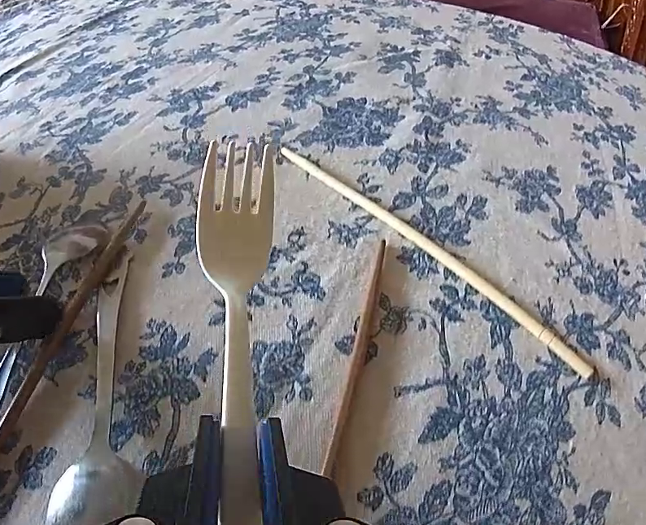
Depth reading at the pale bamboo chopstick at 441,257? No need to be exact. 22 centimetres
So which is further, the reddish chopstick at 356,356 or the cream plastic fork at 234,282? the reddish chopstick
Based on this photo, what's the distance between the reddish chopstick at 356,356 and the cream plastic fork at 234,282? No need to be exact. 6 centimetres
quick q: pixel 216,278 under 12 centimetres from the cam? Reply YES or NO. NO
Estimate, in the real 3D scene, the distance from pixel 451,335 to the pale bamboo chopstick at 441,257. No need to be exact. 4 centimetres
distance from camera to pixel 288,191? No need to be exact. 25 centimetres
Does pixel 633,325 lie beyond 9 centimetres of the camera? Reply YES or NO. YES
